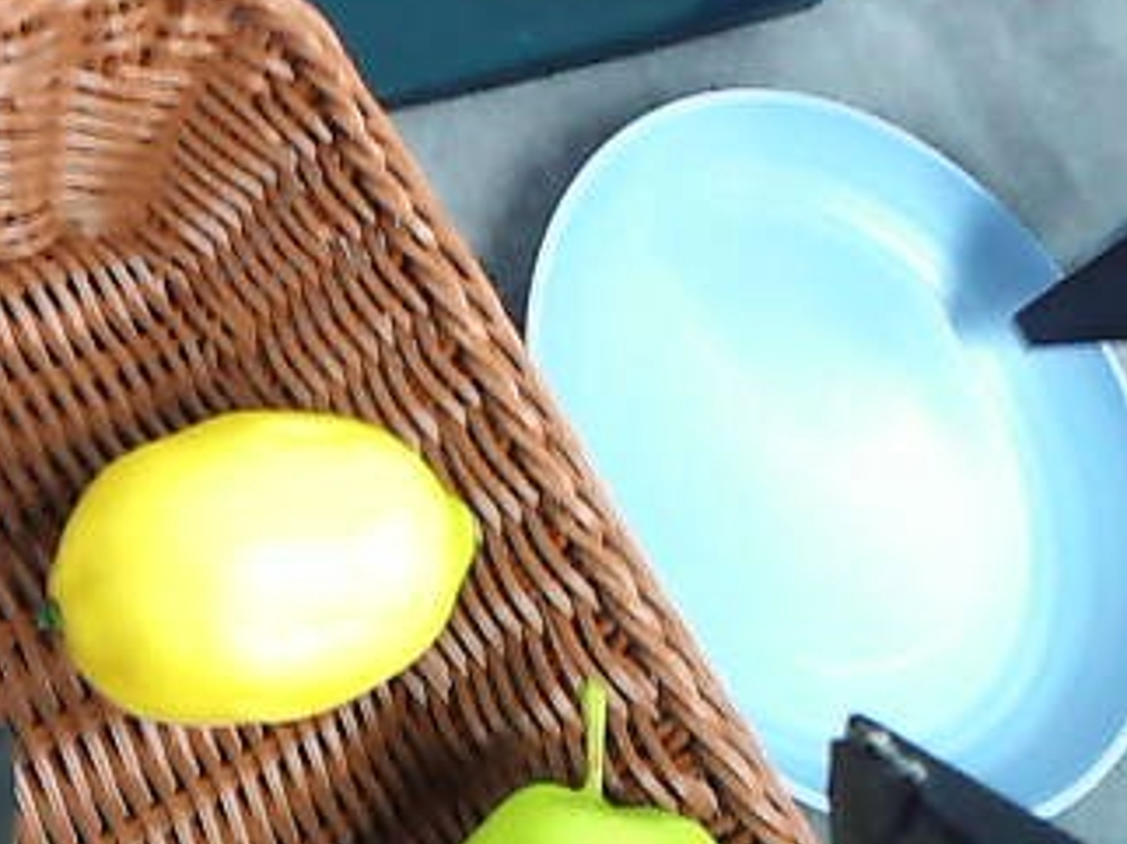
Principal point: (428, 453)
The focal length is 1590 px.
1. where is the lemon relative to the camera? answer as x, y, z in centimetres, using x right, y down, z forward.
(-2.9, 1.9, 27.4)
